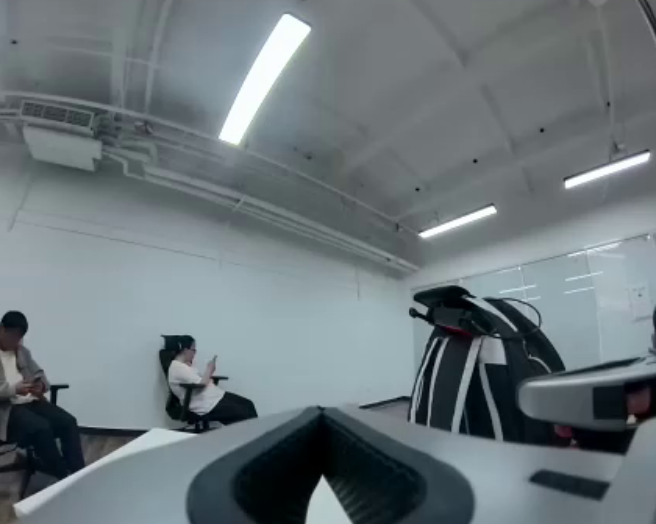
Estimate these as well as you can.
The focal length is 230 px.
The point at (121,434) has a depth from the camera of 151 centimetres.
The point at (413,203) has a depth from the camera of 437 centimetres.
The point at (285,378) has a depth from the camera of 295 centimetres.
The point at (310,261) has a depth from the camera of 383 centimetres.
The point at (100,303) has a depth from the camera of 183 centimetres.
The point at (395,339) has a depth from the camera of 469 centimetres.
